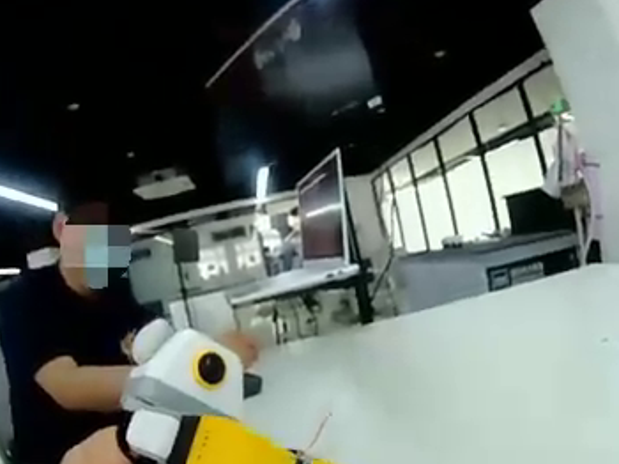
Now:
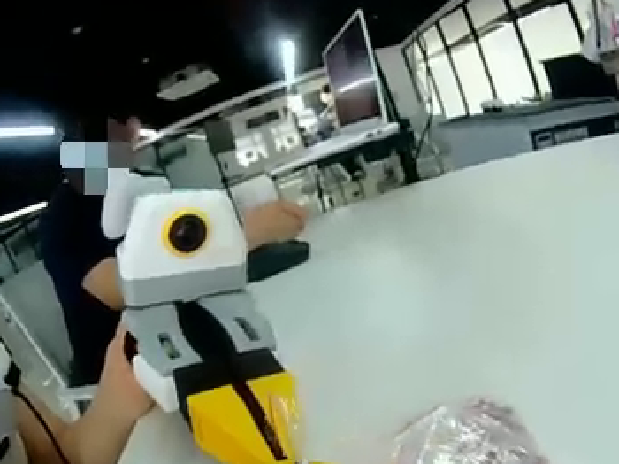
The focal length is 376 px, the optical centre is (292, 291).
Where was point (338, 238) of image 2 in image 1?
[292, 373]
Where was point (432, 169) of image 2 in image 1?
[387, 303]
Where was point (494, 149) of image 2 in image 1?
[450, 287]
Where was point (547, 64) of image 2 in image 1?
[509, 199]
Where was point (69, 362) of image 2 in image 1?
[9, 441]
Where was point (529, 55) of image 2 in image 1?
[493, 190]
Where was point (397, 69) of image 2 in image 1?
[364, 201]
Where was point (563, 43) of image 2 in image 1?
[526, 178]
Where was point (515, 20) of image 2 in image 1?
[483, 154]
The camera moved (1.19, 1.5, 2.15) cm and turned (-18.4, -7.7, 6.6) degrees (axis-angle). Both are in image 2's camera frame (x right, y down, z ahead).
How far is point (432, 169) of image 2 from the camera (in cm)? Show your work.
In image 1: (387, 303)
Lens distortion: too large to triangulate
Estimated depth ≈ 380.9 cm
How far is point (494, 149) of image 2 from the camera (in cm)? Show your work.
In image 1: (450, 287)
Lens distortion: too large to triangulate
Estimated depth ≈ 221.8 cm
